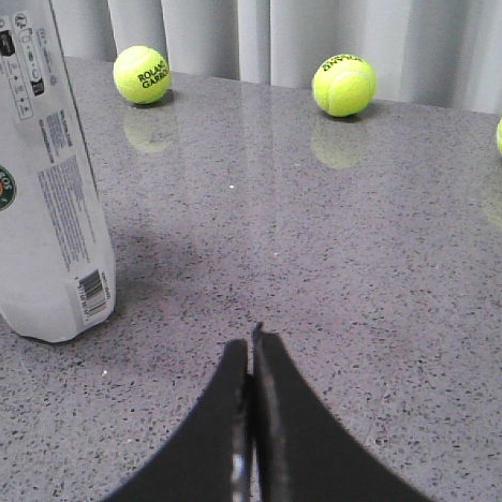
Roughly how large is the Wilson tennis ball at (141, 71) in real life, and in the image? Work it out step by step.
Actual size ≈ 6.5 cm
Edge pixels: (141, 46), (141, 103)
Size in pixels = 103 - 46 = 57 px
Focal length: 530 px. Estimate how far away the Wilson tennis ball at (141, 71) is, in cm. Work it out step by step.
Depth = focal length · actual size / size in pixels = 530 · 6.5 / 57 = 60.4 cm
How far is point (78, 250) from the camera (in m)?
0.30
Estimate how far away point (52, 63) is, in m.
0.25
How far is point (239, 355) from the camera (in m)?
0.10
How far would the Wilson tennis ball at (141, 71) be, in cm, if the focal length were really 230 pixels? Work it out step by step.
Depth = focal length · actual size / size in pixels = 230 · 6.5 / 57 = 26.2 cm
